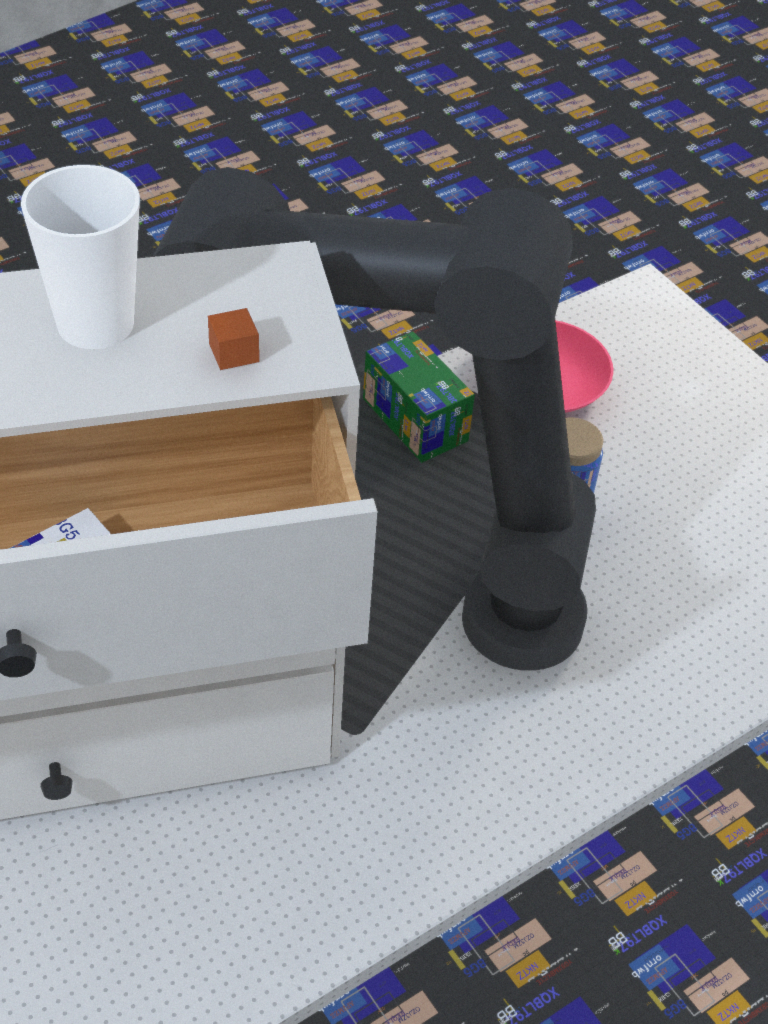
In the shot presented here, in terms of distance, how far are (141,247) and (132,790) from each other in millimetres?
2162

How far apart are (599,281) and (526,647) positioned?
1997 mm

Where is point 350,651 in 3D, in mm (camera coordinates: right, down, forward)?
(-34, 141, 1525)

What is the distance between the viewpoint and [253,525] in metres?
0.994

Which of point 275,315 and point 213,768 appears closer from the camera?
point 275,315

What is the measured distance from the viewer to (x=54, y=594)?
99.7cm

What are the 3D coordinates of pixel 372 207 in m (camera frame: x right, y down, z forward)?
(-0.027, -0.705, 3.487)

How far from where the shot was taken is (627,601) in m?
1.587

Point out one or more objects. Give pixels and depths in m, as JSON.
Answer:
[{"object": "block", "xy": [233, 338], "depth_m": 1.056}]

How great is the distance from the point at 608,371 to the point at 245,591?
84.6cm

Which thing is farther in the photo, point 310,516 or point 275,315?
point 275,315

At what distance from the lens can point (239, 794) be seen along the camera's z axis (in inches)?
55.52

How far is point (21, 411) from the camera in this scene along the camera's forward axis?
1.038 m

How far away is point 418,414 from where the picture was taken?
1.660 meters

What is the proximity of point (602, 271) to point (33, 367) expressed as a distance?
8.088 feet

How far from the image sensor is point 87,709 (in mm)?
1274

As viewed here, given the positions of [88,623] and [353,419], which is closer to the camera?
[88,623]

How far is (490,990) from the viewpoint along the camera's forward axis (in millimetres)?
2255
